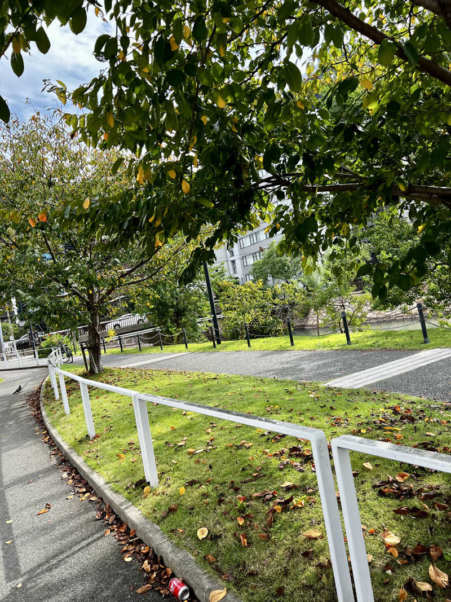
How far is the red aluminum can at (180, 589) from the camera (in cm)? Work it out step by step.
Endpoints: (170, 580), (188, 599)
Real size ≈ 18.0 cm
Size in the image = √((188 − 170)² + (599 − 580)²) = 26 px
Focal length ≈ 410 px
Distance from the camera = focal length × real size ÷ size in the image = 410 × 18.0 ÷ 26 = 283.8 cm
